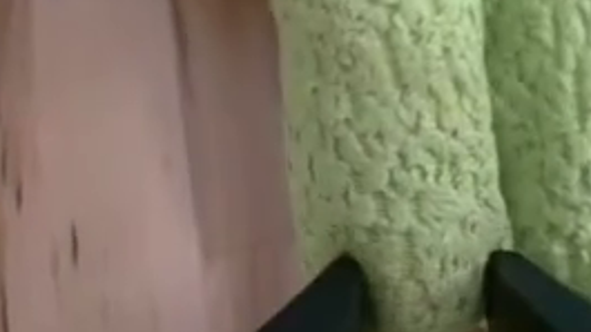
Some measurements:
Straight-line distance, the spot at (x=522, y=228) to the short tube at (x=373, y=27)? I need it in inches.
~1.5 inches
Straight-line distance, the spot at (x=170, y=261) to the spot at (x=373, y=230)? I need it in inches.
~1.4 inches
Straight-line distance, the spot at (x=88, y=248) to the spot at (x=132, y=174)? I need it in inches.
~0.5 inches
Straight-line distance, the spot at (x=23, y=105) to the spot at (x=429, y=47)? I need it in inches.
~2.8 inches
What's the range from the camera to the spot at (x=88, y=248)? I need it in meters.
I'd say 0.122 meters.
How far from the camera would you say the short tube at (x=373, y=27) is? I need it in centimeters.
Somewhere near 10.9 centimeters.
